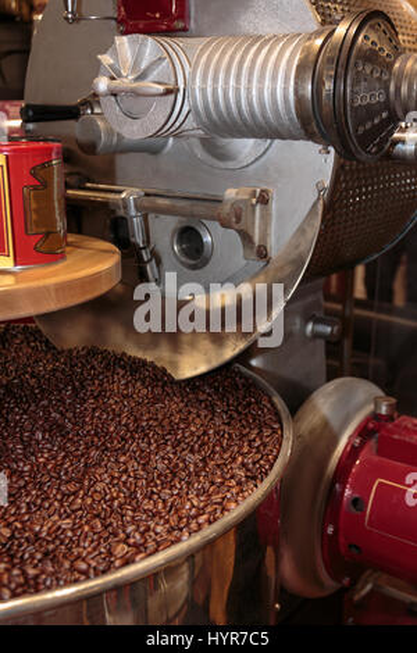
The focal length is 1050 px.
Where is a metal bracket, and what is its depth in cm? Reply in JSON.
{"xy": [195, 207], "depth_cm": 160.1}
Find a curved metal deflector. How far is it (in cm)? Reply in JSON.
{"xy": [181, 345], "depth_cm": 177.0}
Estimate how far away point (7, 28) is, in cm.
240.8
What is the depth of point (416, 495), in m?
1.617
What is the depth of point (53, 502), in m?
1.451
